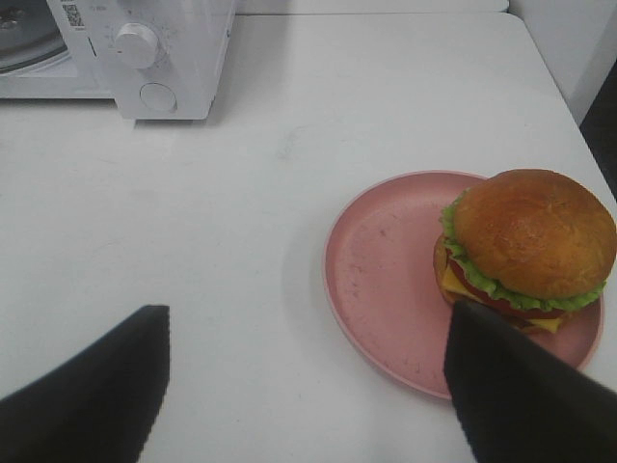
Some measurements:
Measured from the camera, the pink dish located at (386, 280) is 39.9 cm away.
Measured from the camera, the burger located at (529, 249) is 29.8 cm away.
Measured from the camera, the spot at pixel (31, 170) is 49.9 cm away.
